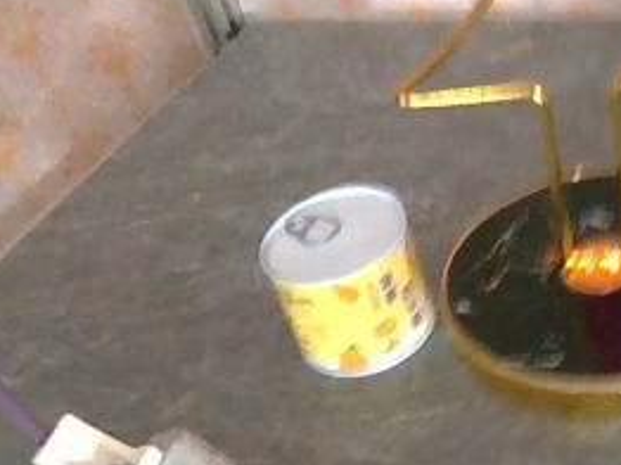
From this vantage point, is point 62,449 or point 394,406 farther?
point 394,406

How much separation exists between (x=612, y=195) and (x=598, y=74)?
0.16m

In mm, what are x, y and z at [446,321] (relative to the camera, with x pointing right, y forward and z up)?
(65, 442, -43)

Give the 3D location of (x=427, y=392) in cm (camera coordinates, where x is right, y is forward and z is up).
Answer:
(5.6, 43.7, -7.7)

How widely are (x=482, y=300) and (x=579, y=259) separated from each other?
5.0cm

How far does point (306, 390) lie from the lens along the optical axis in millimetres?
465

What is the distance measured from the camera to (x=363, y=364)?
456 mm

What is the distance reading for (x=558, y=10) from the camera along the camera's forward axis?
2.274 feet

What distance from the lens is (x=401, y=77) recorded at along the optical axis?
68.9 centimetres

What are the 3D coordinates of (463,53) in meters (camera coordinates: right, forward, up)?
(0.111, 0.687, 0.129)

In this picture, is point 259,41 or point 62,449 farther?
point 259,41

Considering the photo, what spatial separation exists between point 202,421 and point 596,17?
0.41 m

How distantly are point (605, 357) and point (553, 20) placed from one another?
0.36m

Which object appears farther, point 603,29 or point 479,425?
point 603,29

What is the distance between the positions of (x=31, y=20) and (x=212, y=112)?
6.60 inches

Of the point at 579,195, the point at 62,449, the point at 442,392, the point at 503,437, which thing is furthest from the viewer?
the point at 579,195

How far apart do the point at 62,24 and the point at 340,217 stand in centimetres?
42.5

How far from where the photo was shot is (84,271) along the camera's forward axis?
0.62 metres

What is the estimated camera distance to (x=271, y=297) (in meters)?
0.53

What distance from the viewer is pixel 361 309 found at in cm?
43.7

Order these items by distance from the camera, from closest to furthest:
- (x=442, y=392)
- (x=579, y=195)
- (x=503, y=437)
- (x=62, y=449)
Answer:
1. (x=62, y=449)
2. (x=503, y=437)
3. (x=442, y=392)
4. (x=579, y=195)

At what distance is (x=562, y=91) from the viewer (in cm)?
60.7

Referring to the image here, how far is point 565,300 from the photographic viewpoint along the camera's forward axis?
1.404ft
